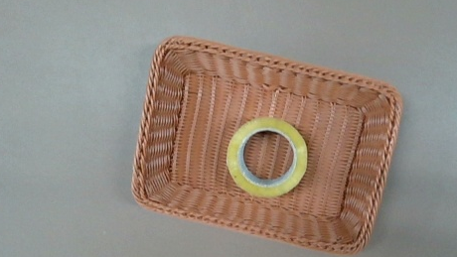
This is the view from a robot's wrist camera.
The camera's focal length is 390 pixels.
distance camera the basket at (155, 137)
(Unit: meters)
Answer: roughly 0.557 m
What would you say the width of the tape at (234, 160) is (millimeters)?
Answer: roughly 114 mm
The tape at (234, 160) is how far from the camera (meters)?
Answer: roughly 0.540 m
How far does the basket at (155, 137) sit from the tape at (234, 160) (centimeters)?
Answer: roughly 12.2 cm
